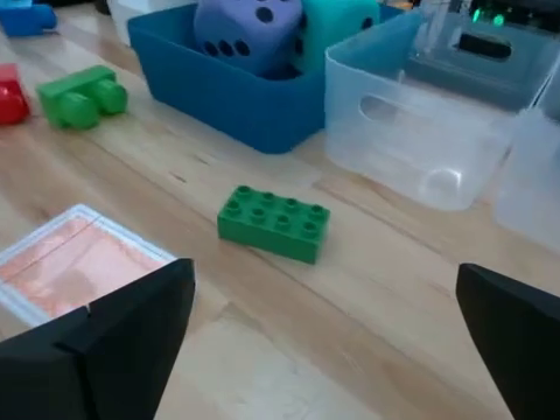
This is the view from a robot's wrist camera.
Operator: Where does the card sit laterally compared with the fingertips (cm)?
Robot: My estimate is 13 cm to the left.
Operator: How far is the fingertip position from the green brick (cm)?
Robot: The gap is 13 cm.
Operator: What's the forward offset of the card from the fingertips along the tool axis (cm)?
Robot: Around 8 cm to go.
